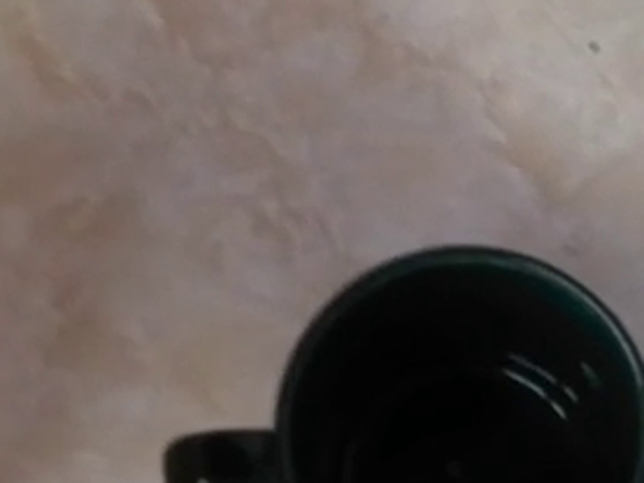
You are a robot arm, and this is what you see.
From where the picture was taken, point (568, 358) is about 30.9 cm away.
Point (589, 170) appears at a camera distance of 38.3 cm.
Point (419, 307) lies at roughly 30.6 cm from the camera.
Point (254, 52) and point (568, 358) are 16.9 cm apart.
